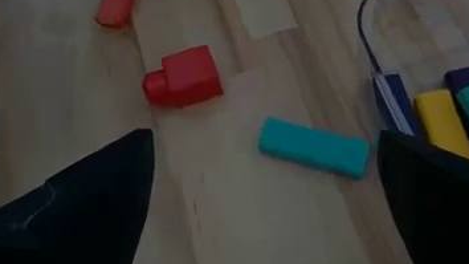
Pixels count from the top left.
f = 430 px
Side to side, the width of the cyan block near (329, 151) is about 0.026 m.
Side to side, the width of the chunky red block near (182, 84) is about 0.057 m.
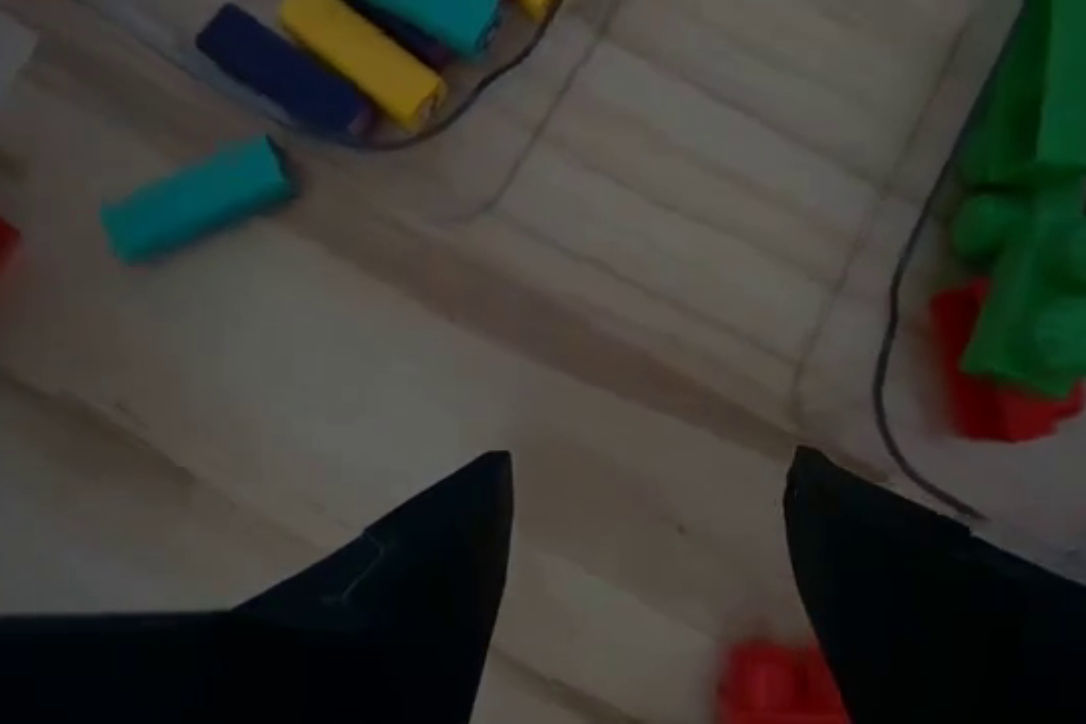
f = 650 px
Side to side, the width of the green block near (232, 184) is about 0.027 m.
